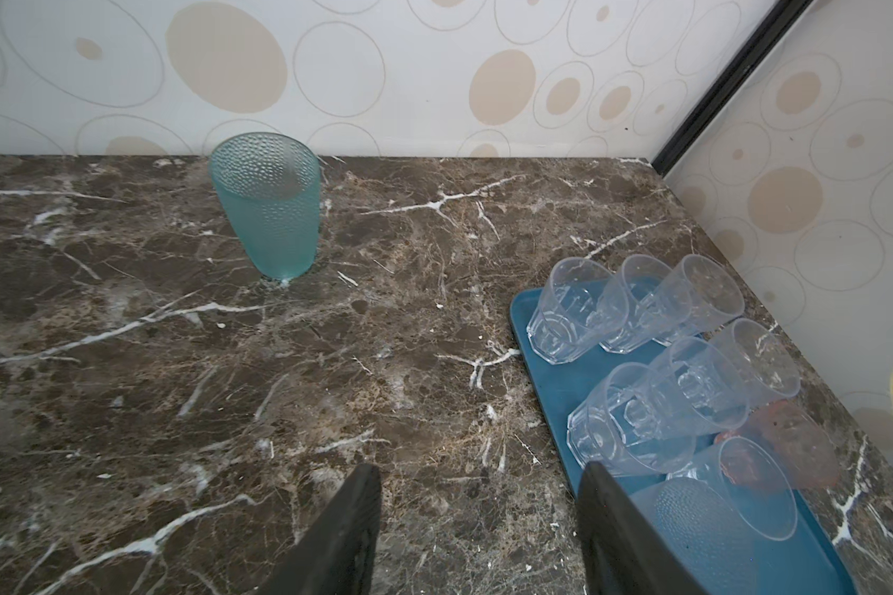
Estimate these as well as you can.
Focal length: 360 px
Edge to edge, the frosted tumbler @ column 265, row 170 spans 0.076m.
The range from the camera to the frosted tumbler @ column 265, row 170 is 0.319m.
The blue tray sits 0.356m from the camera.
